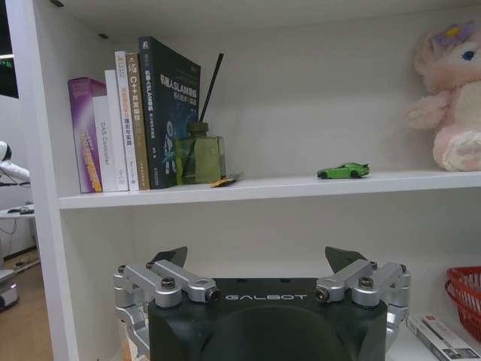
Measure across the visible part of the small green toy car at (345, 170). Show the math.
Real span: about 8.1 cm
Edges: (317, 171), (369, 170)
Apparent span = sqrt((369 - 317)^2 + (171 - 170)^2) = 52 px
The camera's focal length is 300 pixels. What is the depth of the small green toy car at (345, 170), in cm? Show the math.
Depth = focal length * real span / apparent span = 300 * 8.1 / 52 = 46.7 cm
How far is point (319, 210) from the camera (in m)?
0.676
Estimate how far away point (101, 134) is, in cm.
52.2
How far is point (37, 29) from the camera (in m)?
0.459
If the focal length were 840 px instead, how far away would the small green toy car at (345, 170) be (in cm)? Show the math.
Depth = focal length * real span / apparent span = 840 * 8.1 / 52 = 130.8 cm
